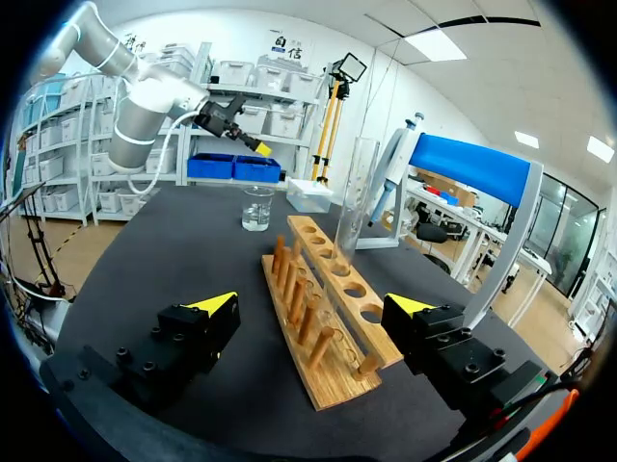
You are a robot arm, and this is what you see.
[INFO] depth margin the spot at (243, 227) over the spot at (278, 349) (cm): 24
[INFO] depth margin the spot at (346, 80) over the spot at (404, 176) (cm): 110
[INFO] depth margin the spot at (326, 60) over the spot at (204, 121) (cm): 154
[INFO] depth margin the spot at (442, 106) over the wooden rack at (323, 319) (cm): 253
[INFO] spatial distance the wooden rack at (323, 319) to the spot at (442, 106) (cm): 420
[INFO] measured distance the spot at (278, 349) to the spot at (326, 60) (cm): 277
